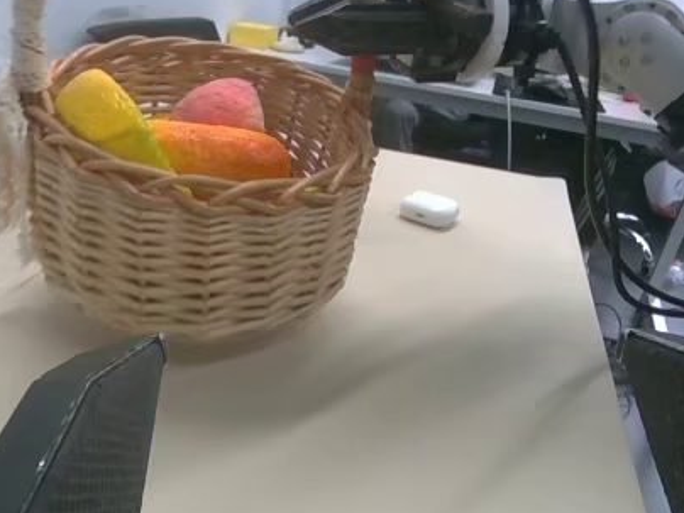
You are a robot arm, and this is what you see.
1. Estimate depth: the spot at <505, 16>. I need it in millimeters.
373
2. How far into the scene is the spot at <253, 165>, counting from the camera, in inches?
15.0
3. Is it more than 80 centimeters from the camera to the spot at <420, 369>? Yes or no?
No
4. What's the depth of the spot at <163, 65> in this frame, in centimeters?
45.2
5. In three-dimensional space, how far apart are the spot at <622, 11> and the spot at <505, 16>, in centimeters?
7.0
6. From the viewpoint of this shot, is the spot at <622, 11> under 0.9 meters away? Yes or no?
Yes
